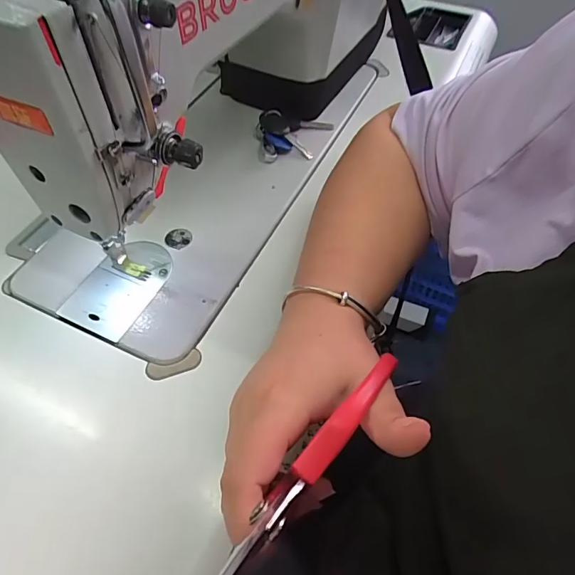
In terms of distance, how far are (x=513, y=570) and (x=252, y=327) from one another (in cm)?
23.0

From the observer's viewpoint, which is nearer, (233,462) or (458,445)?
(233,462)

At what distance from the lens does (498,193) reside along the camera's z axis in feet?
0.88

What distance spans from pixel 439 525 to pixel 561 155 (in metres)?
0.22

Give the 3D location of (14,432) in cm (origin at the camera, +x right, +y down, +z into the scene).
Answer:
(-18.9, 10.0, 31.7)

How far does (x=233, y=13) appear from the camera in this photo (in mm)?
321

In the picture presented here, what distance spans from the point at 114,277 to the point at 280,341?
0.635ft

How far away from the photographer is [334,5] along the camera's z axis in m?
0.45

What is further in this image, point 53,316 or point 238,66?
point 238,66

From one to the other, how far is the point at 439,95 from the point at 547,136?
112 millimetres

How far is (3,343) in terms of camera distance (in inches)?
14.07

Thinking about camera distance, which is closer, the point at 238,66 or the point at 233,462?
the point at 233,462

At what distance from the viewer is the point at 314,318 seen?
26.6 centimetres

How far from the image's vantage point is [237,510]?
18.8cm

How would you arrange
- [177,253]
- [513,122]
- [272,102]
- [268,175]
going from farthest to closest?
[272,102] → [268,175] → [177,253] → [513,122]

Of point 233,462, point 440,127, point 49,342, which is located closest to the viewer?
point 233,462

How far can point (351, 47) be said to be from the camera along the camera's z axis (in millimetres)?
528

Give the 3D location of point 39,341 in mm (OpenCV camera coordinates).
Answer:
(-196, 43, 361)

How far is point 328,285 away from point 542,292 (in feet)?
0.38

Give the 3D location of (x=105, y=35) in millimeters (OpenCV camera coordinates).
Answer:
(-92, -128, 232)

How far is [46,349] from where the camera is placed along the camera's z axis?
1.171 feet

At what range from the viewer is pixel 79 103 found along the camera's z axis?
243 millimetres

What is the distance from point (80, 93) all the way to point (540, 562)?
1.029 feet
